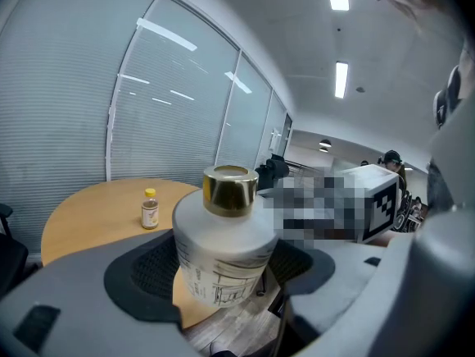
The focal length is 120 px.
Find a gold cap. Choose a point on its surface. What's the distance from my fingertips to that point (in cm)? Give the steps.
Where the fingertips would meet: pixel (232, 226), depth ≈ 11.0 cm
Gold cap: pixel (229, 189), depth ≈ 5.2 cm
Forward = object depth - fingertip depth = 5.2 - 11.0 = -5.8 cm
Right of the fingertips ≈ -0.5 cm
Down from the fingertips ≈ -4.5 cm
Distance = √(forward² + right² + down²) = √((-5.8)² + (-0.5)² + (-4.5)²) = 7.4 cm
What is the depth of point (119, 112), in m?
0.659
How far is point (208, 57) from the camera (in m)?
0.987
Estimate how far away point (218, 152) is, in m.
1.501
